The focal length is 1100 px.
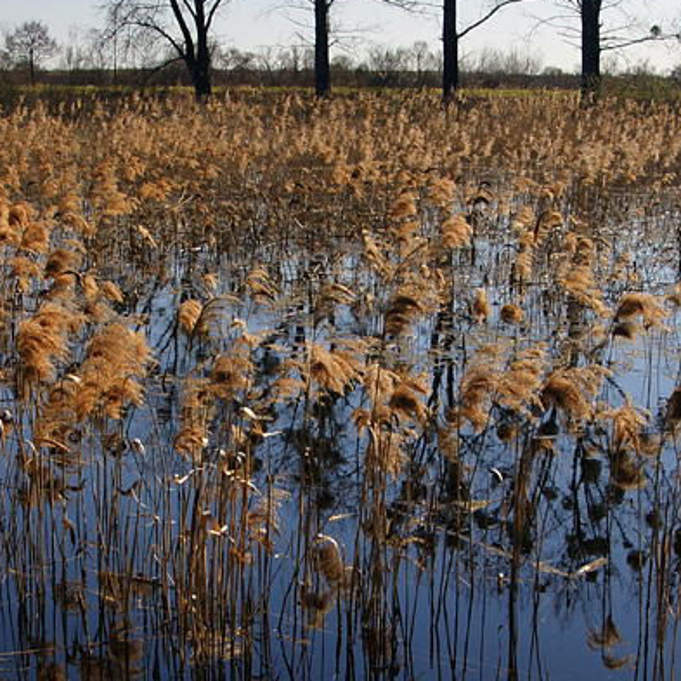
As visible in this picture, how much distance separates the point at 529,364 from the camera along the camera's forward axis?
435 centimetres

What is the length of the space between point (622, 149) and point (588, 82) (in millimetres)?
13437

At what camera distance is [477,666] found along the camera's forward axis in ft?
13.5

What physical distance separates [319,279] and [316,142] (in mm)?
5984

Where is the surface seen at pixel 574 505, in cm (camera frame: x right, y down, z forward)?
(114, 80, 548)

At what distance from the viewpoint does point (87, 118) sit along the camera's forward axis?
73.6 ft

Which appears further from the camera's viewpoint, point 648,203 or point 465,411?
point 648,203

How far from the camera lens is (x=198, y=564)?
3942 mm

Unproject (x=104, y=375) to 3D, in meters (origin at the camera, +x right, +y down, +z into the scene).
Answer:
(-0.86, 0.12, 4.01)

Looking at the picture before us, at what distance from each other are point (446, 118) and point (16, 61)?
67.6 feet

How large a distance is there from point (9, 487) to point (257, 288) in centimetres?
393

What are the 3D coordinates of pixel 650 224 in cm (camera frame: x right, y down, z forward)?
(364, -138, 1297)

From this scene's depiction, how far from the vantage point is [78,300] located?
313 inches

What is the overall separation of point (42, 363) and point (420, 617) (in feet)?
5.72

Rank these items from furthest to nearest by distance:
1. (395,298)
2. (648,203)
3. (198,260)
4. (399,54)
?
(399,54)
(648,203)
(198,260)
(395,298)

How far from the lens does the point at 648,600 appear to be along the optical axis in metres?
4.19

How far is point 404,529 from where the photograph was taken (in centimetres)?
500

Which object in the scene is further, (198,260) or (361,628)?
(198,260)

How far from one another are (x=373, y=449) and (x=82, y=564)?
4.49 feet

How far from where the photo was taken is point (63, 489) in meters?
4.49

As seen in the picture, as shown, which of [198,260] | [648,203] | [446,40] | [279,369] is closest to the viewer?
[279,369]

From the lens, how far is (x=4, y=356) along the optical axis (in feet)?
20.4

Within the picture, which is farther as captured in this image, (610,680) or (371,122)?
(371,122)
